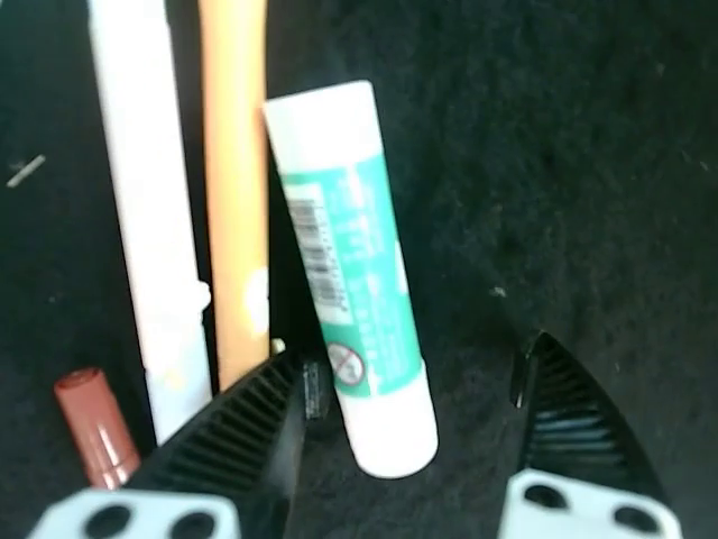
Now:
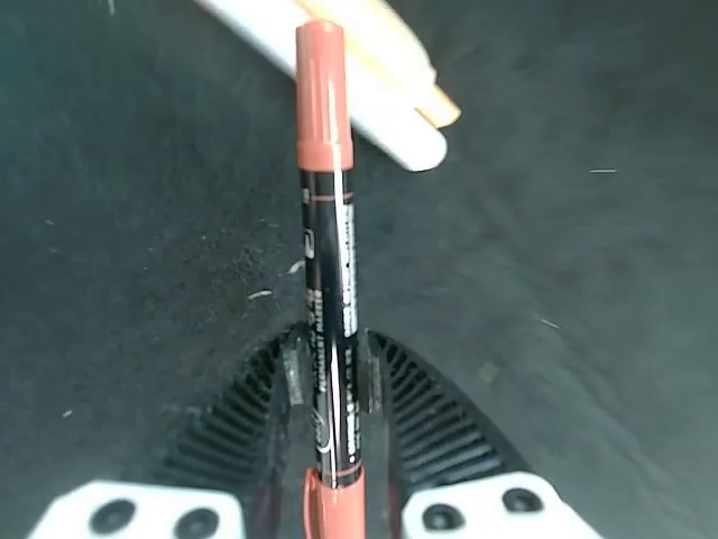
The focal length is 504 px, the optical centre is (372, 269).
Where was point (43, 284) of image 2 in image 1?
out of view
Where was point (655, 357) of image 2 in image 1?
out of view
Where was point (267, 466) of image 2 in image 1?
on the gripper
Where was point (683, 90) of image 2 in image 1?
out of view
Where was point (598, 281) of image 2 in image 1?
out of view
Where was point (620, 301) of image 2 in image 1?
out of view
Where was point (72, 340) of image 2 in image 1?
out of view
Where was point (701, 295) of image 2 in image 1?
out of view
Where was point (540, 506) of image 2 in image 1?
on the gripper
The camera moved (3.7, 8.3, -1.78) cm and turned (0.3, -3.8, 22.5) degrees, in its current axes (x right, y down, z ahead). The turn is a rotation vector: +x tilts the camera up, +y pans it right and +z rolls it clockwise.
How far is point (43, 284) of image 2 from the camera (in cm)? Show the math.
Same point in image 1: out of view, so can't triangulate
Depth ≈ 14.9 cm
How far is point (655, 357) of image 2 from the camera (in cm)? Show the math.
Same point in image 1: out of view, so can't triangulate
Depth ≈ 20.2 cm
